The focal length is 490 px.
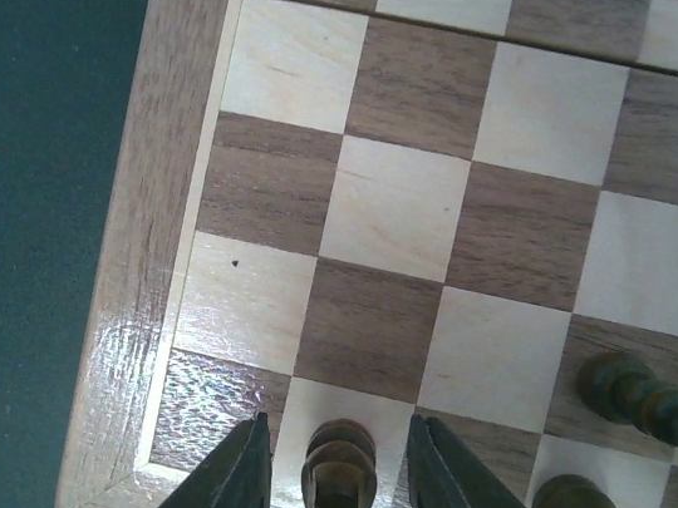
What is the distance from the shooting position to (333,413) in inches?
4.64

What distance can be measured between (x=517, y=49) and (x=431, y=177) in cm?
3.6

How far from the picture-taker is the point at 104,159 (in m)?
0.144

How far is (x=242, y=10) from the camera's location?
0.119 meters

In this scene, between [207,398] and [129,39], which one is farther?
[129,39]

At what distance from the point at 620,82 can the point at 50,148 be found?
0.507ft

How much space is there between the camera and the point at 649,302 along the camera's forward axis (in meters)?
0.115

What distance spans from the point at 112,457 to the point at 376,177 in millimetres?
96

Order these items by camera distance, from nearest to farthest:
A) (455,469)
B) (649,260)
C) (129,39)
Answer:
(455,469), (649,260), (129,39)

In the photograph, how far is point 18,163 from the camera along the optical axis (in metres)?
0.146

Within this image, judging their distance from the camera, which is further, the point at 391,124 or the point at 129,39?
the point at 129,39

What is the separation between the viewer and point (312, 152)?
118 mm

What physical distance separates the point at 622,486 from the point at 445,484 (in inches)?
2.92

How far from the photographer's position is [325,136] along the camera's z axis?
0.387 feet

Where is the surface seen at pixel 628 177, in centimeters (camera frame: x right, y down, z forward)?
(6.7, -1.8, 11.5)

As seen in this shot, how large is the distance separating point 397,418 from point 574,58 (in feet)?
0.308

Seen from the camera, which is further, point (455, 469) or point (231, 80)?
point (231, 80)

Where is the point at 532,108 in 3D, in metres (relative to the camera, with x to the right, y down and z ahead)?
(0.045, -0.034, 0.116)

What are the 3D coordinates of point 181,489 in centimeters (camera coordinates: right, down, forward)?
(-2.1, 3.1, 6.3)

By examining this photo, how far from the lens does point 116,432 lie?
0.394 ft

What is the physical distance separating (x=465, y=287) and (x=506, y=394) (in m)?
0.027

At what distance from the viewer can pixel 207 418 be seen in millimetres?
119

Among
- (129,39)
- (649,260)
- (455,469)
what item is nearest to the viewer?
(455,469)
